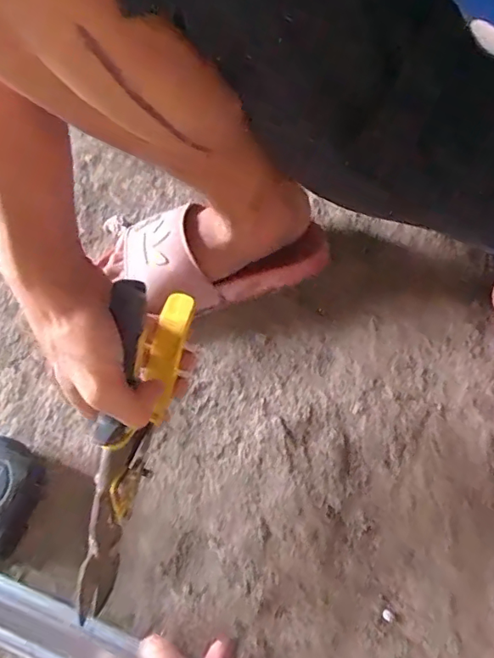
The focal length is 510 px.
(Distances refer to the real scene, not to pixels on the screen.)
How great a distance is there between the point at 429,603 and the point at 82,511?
0.935ft

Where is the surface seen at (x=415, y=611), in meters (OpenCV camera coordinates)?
(0.127, 0.213, 0.384)

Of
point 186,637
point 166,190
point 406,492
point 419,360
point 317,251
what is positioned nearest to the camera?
point 186,637

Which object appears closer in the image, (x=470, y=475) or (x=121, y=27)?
(x=121, y=27)

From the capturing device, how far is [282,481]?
1.415 ft

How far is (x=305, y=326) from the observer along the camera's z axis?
0.493 m

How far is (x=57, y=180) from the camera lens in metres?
0.309

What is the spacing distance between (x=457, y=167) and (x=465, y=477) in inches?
9.88

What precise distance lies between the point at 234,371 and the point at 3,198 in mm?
255

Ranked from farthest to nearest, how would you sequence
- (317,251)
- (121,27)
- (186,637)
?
(317,251)
(186,637)
(121,27)

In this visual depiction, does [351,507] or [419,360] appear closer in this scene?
[351,507]

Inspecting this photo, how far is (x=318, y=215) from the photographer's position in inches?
21.87

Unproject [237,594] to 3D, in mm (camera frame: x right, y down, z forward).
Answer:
(-8, 206, 394)

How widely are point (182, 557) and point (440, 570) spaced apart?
0.202m

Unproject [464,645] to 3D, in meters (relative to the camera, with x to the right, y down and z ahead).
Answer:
(0.158, 0.230, 0.369)

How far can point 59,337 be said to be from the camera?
0.291 m

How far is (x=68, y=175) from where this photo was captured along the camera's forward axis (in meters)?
0.314

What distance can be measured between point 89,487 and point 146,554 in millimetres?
78

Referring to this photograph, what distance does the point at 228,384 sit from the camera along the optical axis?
467mm

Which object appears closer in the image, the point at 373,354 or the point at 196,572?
the point at 196,572

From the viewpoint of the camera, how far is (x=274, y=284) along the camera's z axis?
504 mm

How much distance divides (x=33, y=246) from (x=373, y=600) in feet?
1.152

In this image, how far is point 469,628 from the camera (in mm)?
375
